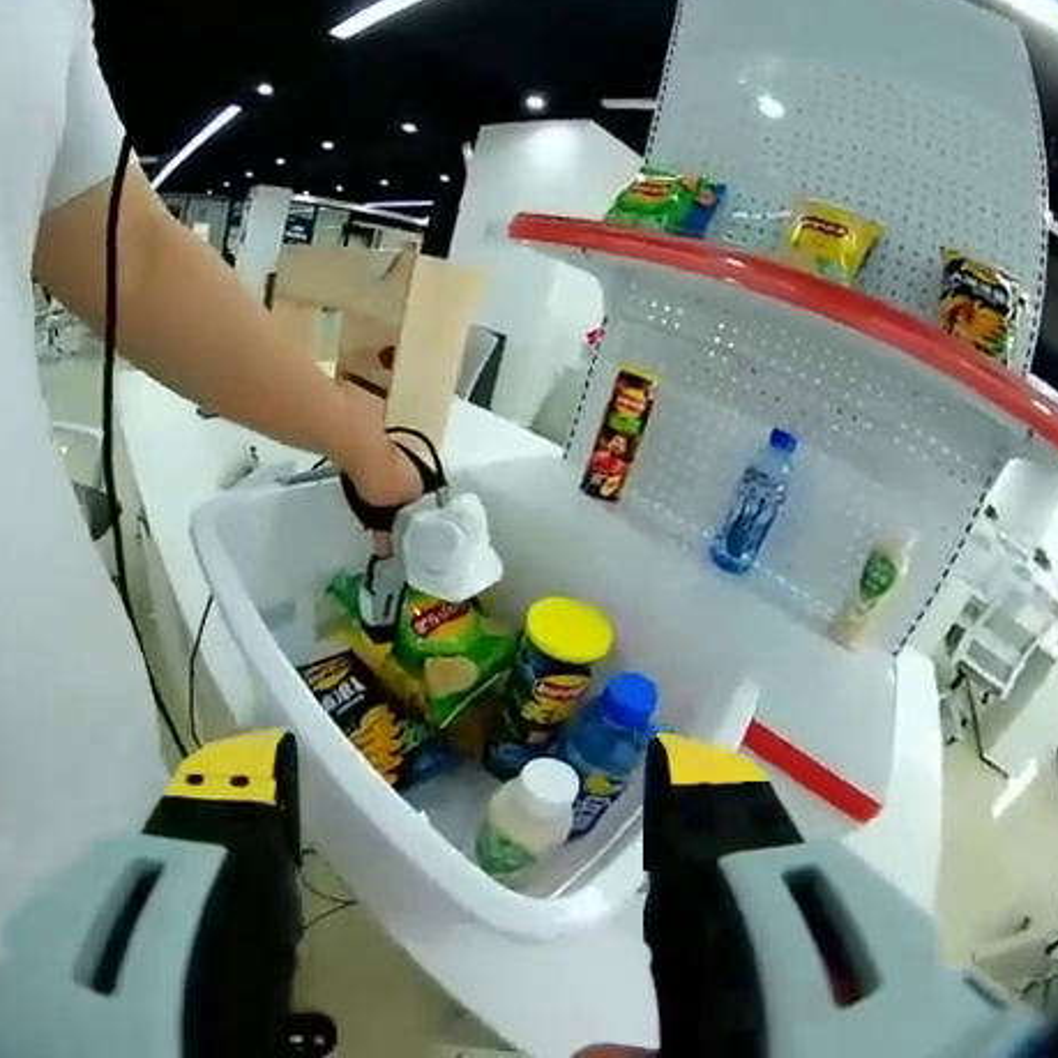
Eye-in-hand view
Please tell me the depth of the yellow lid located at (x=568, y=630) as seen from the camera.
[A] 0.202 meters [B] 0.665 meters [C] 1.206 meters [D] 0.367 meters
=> D
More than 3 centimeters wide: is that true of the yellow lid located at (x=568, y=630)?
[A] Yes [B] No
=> A
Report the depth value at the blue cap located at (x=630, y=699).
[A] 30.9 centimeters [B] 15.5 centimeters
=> A
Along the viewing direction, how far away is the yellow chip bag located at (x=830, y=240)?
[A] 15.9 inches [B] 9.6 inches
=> A
